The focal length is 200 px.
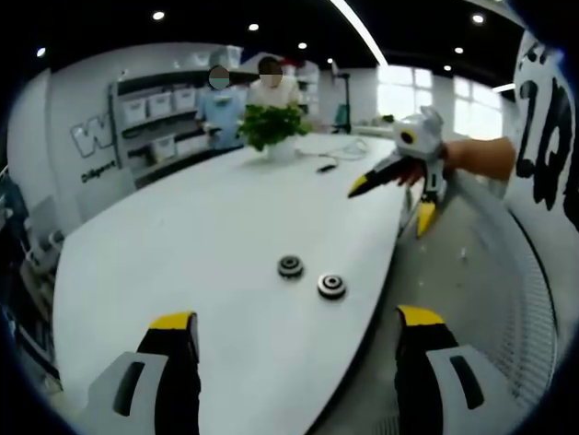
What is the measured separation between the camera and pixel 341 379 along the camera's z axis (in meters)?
0.160

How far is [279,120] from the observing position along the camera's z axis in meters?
0.820

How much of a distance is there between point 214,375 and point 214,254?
244 mm

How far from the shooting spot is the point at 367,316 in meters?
0.231

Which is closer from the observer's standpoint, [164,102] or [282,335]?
[282,335]

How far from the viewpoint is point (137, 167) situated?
200.8 cm

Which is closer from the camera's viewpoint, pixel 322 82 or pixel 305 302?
pixel 305 302

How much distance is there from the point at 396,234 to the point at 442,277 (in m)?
0.191

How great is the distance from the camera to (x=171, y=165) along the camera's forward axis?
92.24 inches

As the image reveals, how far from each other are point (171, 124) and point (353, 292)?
297.9 cm

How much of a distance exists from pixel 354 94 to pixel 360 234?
16.325 feet

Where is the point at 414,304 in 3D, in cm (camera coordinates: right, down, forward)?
(18.5, 12.9, 22.6)

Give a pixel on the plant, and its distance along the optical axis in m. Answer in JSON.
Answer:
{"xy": [272, 125], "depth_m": 0.834}

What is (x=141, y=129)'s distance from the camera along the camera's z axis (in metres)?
1.854

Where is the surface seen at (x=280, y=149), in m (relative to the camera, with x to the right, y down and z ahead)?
(-0.045, -0.329, 0.912)

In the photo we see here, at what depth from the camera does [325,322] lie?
0.233 m

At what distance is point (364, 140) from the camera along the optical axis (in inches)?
59.76

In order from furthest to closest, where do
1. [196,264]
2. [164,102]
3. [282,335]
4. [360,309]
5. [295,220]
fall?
[164,102] → [295,220] → [196,264] → [360,309] → [282,335]
